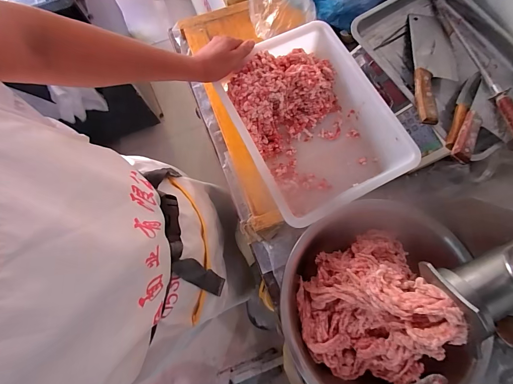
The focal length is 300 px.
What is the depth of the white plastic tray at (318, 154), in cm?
62.6
